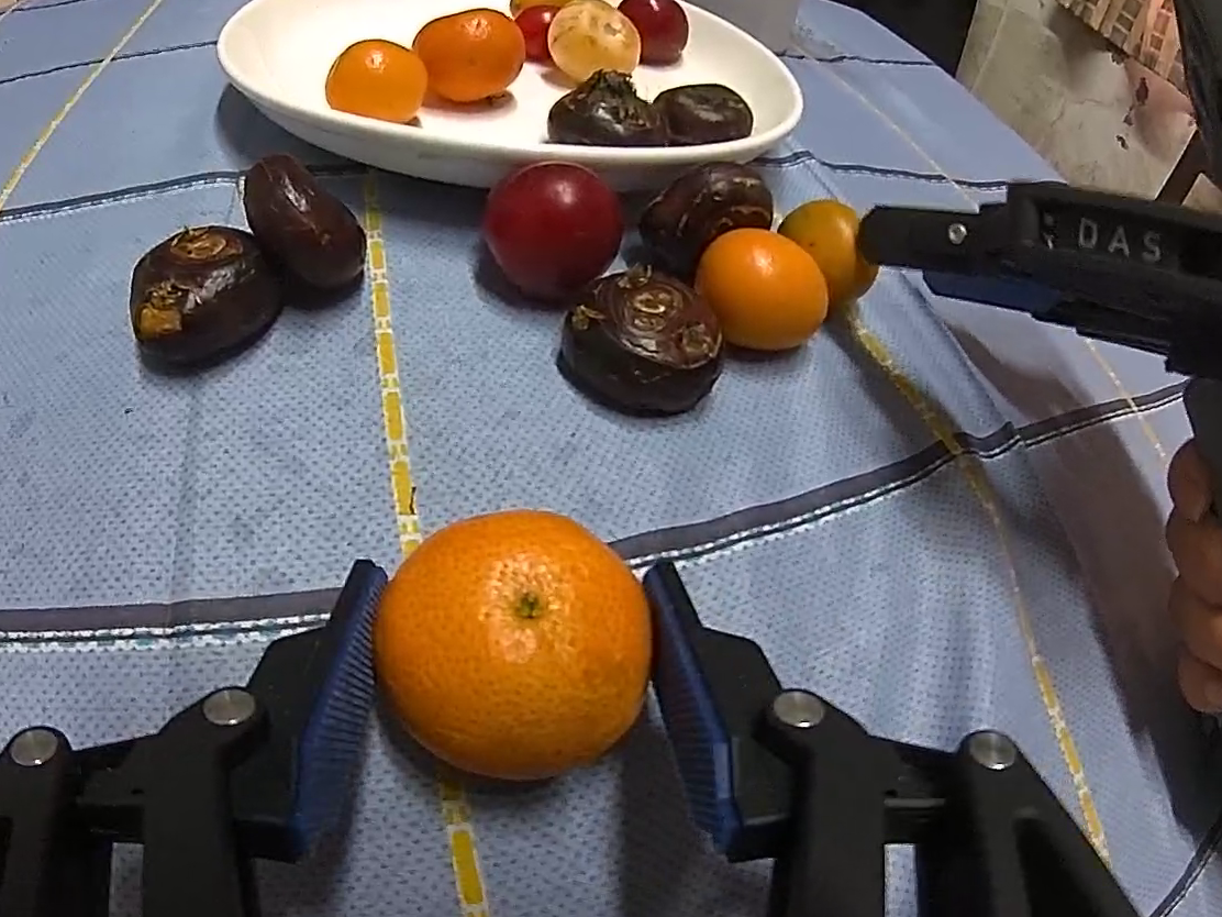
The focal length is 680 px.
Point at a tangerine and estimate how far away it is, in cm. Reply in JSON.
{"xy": [512, 634], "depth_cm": 9.1}
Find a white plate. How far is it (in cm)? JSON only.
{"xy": [280, 44], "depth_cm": 26.6}
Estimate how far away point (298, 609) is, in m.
0.129
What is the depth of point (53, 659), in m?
0.112
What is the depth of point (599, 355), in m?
0.163
